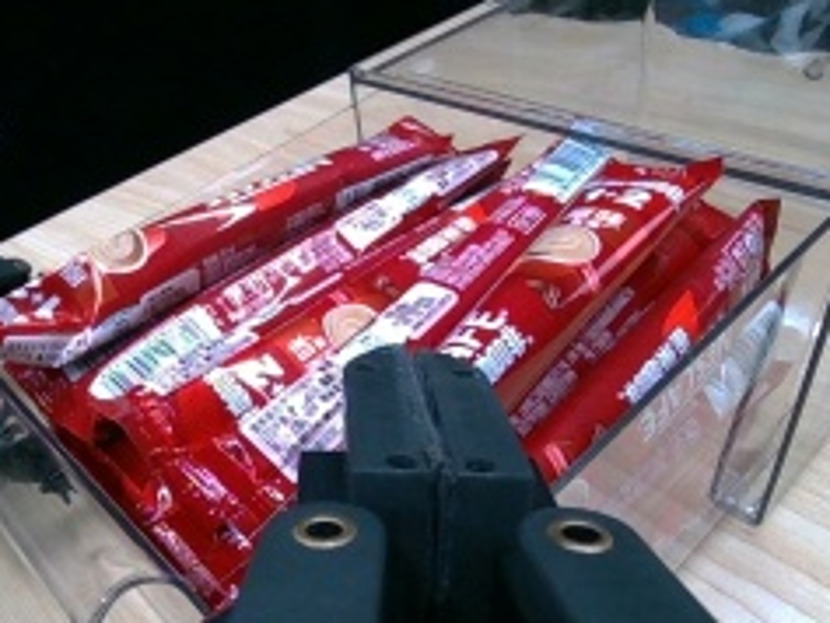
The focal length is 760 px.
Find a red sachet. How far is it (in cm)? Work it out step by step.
Pixel: (120, 281)
Edges: (186, 210), (223, 278)
Size in pixels = √((223 − 186)² + (278 − 210)²) = 77 px
Physical size ≈ 1.9 cm
Depth = focal length × physical size / size in pixels = 760 × 1.9 / 77 = 18.8 cm
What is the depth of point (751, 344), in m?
0.172
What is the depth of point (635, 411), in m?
0.136
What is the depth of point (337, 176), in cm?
20.6
